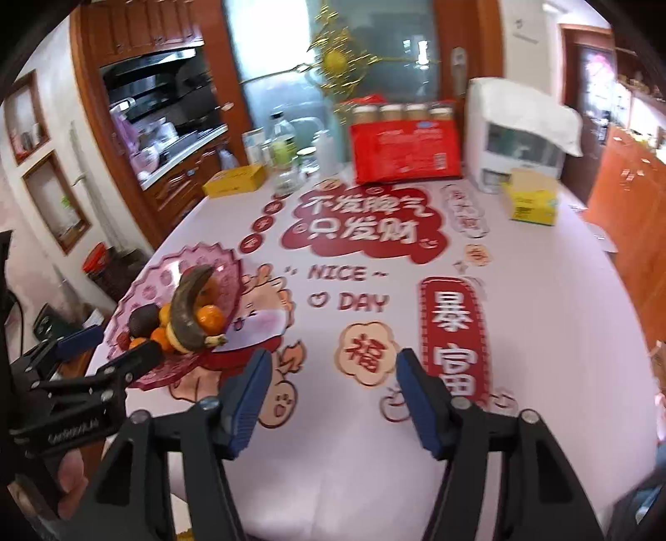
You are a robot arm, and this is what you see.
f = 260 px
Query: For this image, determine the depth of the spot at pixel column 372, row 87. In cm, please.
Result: 55.8 cm.
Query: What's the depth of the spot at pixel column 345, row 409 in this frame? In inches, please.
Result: 10.6 in.
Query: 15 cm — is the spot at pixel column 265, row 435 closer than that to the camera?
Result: Nope.
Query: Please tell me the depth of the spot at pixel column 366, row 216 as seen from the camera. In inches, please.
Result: 20.1 in.
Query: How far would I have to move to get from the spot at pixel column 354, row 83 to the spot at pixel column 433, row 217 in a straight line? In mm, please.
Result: 465 mm.
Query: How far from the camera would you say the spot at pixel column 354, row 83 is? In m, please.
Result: 0.552 m.
